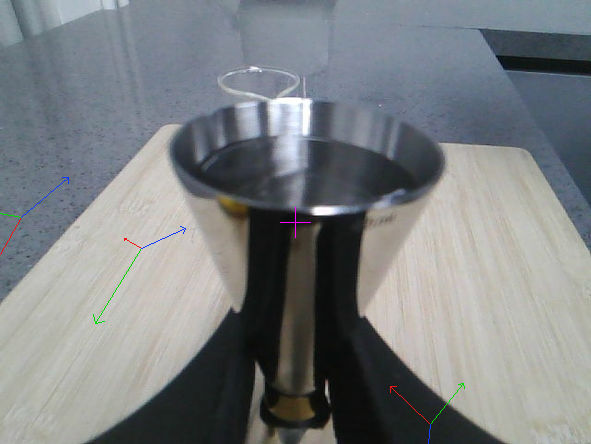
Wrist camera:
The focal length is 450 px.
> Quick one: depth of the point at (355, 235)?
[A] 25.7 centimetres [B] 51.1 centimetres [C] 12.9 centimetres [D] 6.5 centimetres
[D] 6.5 centimetres
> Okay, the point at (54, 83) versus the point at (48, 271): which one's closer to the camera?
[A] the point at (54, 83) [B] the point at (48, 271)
[B] the point at (48, 271)
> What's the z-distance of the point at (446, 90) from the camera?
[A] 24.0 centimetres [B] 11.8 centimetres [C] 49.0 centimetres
[C] 49.0 centimetres
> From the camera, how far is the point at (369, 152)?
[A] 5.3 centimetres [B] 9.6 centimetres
[B] 9.6 centimetres
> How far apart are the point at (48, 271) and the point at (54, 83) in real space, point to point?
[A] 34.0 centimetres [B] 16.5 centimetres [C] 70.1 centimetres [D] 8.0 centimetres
[A] 34.0 centimetres
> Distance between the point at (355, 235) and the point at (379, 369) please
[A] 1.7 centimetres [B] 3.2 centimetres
[B] 3.2 centimetres
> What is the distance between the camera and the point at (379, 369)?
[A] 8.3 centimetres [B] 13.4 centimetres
[A] 8.3 centimetres
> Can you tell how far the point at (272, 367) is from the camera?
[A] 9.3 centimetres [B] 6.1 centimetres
[A] 9.3 centimetres
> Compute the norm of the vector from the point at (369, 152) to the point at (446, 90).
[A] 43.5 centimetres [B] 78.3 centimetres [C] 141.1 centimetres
[A] 43.5 centimetres
